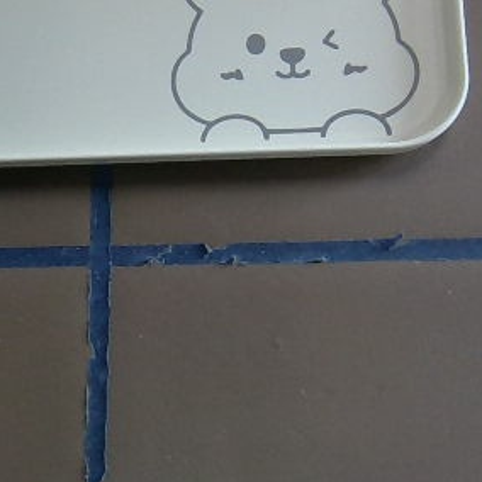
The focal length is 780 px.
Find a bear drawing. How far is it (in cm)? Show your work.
Pixel: (296, 51)
Endpoints: (187, 46), (400, 37)
Size in pixels = √((400 − 187)² + (46 − 37)²) = 213 px
Real size ≈ 9.9 cm
Distance = focal length × real size ÷ size in pixels = 780 × 9.9 ÷ 213 = 36.3 cm
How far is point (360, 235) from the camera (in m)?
0.348
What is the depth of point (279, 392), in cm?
33.9
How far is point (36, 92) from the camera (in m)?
0.375
